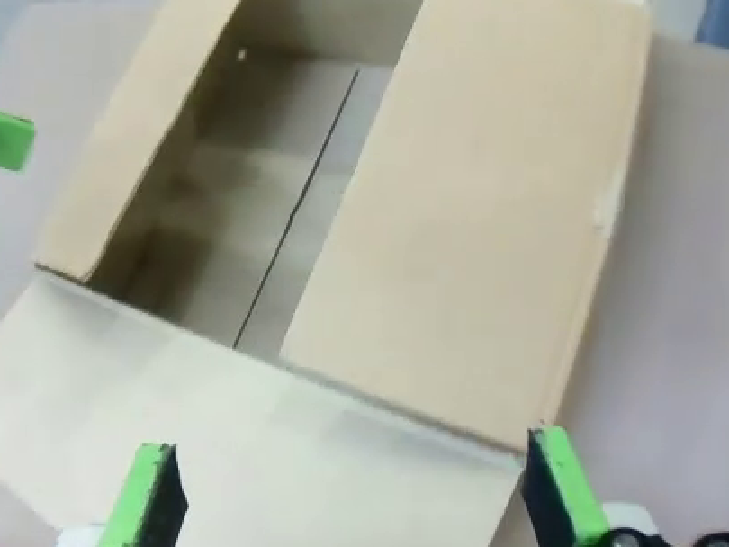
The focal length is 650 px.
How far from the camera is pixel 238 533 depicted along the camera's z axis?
0.284 meters

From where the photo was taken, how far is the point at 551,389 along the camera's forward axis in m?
0.272

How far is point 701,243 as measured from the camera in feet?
1.228

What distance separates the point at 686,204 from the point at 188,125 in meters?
0.390

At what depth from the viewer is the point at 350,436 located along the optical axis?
301 mm

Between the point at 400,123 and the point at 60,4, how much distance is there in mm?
627

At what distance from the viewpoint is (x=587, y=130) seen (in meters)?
0.302

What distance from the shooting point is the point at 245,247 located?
0.483 meters

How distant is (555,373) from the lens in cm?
27.3

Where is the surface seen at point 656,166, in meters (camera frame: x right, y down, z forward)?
(0.195, -0.070, 0.400)

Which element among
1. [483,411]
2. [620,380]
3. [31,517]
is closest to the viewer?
[483,411]

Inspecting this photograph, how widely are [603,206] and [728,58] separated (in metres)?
0.226

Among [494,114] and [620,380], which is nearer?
[494,114]

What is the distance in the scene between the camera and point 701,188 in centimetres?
38.5

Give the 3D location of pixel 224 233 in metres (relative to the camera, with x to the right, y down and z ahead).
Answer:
(-0.108, -0.031, 0.494)

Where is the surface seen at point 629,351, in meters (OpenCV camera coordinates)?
(0.160, 0.047, 0.370)

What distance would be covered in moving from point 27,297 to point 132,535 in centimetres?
35.5

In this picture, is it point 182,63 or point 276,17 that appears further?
point 276,17

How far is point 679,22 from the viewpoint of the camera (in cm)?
134.1

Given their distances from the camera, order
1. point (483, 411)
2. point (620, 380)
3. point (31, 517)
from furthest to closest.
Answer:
1. point (31, 517)
2. point (620, 380)
3. point (483, 411)

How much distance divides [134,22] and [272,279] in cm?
37.4

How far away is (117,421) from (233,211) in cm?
21.2

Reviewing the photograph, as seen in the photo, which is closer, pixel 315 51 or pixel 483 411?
pixel 483 411
